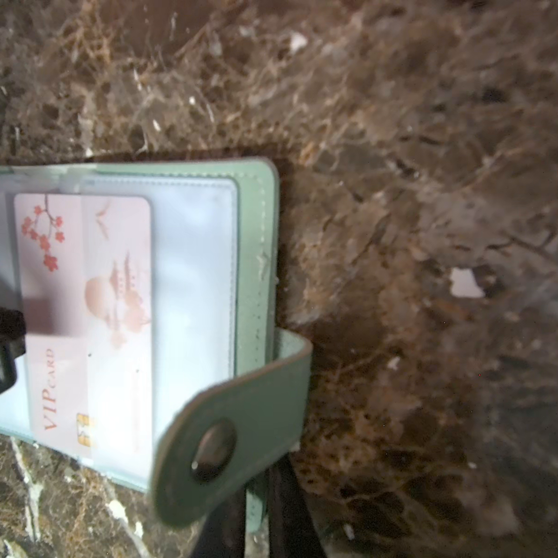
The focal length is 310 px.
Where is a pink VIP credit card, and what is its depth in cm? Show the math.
Position in the image: (83, 237)
Edge pixels: (82, 196), (86, 457)
Apparent size = √((86 - 82)² + (457 - 196)²) = 261 px
Physical size ≈ 8.5 cm
Depth = focal length · physical size / apparent size = 310 · 8.5 / 261 = 10.1 cm
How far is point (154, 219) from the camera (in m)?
0.089
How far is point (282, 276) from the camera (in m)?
0.088
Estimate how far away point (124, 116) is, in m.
0.098
